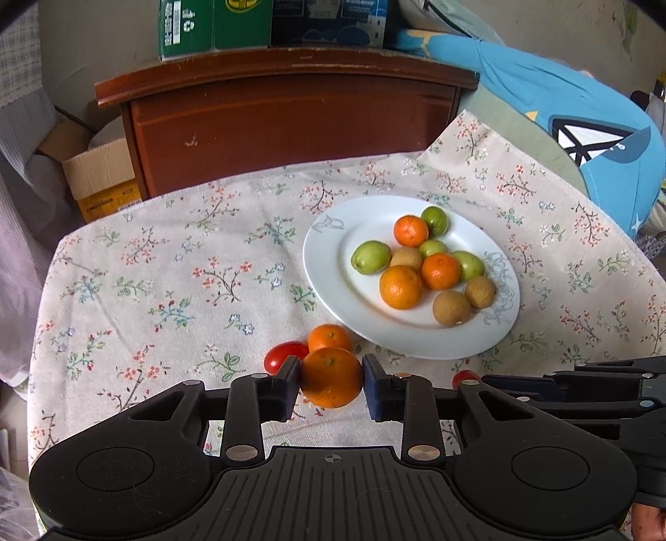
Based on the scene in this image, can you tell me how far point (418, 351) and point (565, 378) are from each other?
0.340 feet

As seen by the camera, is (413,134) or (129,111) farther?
(413,134)

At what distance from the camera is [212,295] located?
0.244 m

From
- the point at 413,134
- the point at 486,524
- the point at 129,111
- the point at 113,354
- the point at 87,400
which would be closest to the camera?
the point at 486,524

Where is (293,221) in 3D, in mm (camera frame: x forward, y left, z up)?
(317, 42, 69)

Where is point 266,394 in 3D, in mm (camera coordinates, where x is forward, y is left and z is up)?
(107, 25, -39)

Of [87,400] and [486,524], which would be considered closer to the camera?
[486,524]

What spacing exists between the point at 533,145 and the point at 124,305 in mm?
496

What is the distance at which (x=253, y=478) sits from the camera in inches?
2.00

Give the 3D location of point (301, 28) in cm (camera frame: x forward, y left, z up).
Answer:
(41.7, 6.0, 47.3)

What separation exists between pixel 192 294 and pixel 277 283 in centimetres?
7.3

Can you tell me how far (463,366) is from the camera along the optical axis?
0.216 metres

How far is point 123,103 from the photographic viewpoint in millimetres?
225

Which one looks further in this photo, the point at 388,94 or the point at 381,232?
the point at 388,94

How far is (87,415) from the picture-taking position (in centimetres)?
15.6

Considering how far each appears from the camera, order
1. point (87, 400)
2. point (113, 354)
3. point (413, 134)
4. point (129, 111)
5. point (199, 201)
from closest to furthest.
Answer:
point (87, 400), point (113, 354), point (129, 111), point (199, 201), point (413, 134)

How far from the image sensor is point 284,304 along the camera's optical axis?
24.1 cm

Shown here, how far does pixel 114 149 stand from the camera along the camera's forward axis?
0.341m

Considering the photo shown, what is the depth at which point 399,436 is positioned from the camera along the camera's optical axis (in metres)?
0.178

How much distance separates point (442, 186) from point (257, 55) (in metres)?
0.297

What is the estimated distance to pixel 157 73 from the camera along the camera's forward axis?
0.685ft

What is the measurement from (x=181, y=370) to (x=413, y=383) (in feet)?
0.546

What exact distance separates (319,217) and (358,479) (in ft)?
0.883
